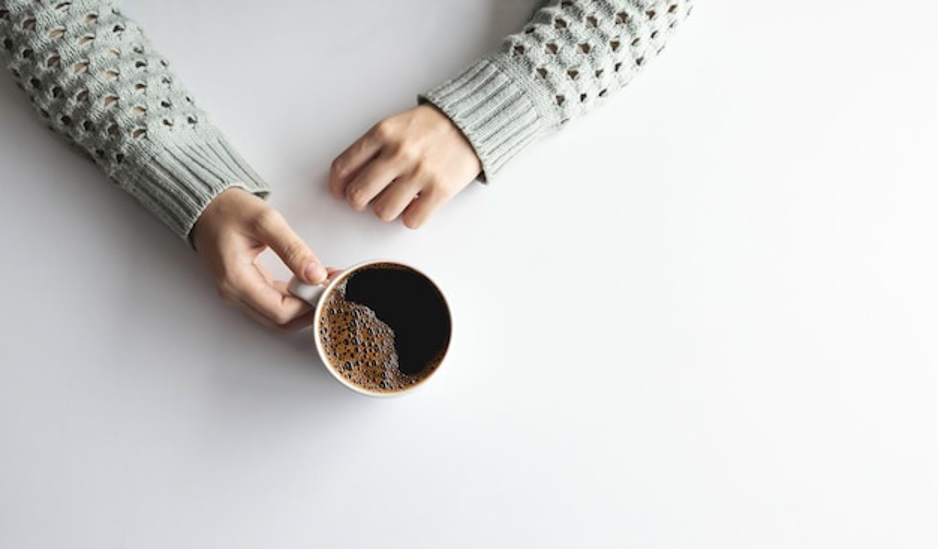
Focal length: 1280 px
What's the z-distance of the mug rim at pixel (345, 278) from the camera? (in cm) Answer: 79.3 cm
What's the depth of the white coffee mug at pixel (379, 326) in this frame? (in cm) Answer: 80.1 cm
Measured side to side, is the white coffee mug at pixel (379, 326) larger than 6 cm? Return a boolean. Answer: True
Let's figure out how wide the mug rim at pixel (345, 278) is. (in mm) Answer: 86 mm
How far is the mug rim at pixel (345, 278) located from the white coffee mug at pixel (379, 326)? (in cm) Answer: 3.7 cm
